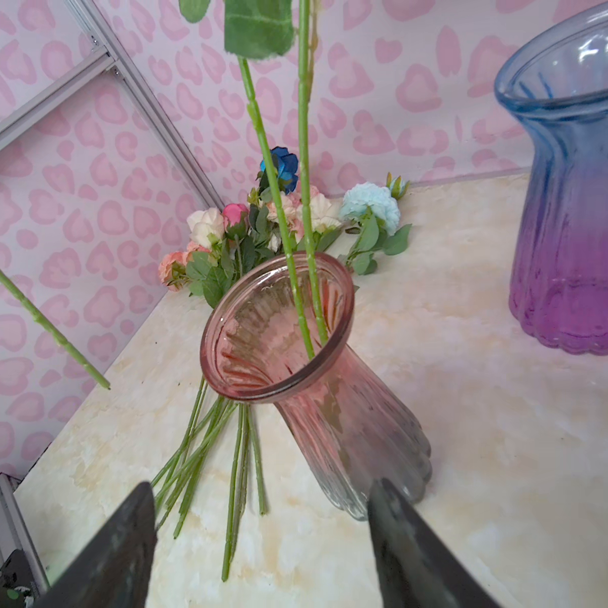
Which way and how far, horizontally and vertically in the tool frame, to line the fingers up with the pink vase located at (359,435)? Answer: Right: 69 millimeters; down: 88 millimeters.
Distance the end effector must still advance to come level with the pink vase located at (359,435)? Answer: 105 millimeters.
